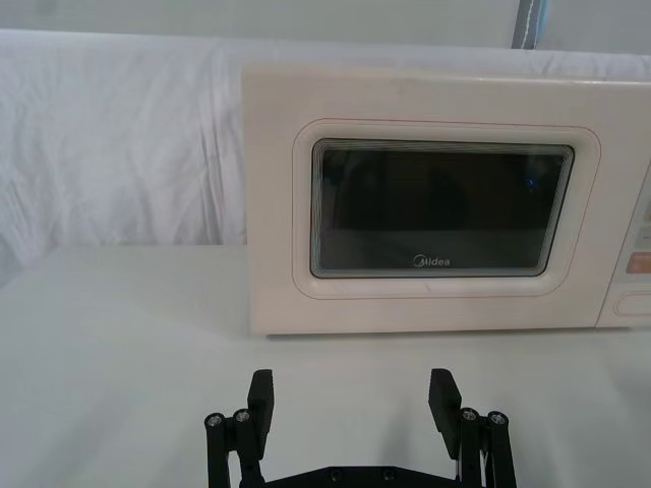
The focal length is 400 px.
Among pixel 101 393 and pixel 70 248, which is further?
pixel 70 248

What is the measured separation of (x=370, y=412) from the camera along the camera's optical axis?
0.32 metres

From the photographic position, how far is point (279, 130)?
1.018ft

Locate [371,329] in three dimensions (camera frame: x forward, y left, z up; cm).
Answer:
(39.0, -4.2, -8.2)

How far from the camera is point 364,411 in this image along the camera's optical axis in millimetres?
321

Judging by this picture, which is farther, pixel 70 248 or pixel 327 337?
pixel 70 248

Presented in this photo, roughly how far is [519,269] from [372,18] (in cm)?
67.0

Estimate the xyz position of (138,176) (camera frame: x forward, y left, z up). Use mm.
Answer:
(654, 309, 112)

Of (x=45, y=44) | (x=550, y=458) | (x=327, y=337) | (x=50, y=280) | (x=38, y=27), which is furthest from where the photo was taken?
(x=38, y=27)

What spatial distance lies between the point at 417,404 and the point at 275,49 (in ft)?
1.75

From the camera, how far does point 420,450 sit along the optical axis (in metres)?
0.29

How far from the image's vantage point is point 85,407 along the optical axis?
320 millimetres

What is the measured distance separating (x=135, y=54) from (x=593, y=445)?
0.71 metres

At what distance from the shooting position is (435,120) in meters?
0.32

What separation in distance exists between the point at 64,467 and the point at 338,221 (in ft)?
0.88

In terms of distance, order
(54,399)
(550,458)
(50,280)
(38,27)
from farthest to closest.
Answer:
(38,27), (50,280), (54,399), (550,458)

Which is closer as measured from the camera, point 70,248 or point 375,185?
point 375,185

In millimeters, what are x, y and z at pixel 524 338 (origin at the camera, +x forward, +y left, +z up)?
(409, -200, -95)

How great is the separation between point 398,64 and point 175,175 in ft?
1.30

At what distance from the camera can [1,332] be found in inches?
15.84

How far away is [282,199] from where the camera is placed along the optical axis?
0.33m

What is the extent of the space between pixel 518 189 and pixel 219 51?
478 mm

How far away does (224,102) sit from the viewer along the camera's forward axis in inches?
24.64
